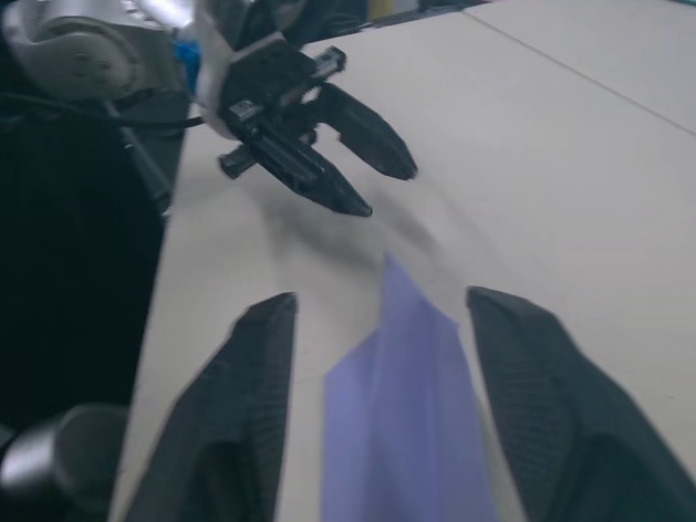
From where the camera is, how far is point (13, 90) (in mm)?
287

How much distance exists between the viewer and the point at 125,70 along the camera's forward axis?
0.900ft

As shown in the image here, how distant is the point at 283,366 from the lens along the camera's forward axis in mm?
84

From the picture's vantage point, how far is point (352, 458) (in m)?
0.17

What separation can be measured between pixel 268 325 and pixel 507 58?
470 mm

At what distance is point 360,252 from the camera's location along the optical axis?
0.26m

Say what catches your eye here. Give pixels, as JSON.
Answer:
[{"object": "plane", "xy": [405, 415]}]

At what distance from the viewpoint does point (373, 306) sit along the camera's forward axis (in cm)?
23.2

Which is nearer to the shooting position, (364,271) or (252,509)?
(252,509)

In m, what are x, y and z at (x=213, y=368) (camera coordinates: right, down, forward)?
(-0.022, 0.017, 0.069)

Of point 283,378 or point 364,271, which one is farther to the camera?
point 364,271

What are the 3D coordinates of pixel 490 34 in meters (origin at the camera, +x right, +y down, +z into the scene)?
(0.169, -0.268, 0.507)

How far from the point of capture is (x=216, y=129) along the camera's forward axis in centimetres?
23.9

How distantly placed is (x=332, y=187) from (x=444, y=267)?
0.267 ft

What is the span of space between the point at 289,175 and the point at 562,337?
6.65 inches

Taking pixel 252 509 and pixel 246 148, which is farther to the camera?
pixel 246 148

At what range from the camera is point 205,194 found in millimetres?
338
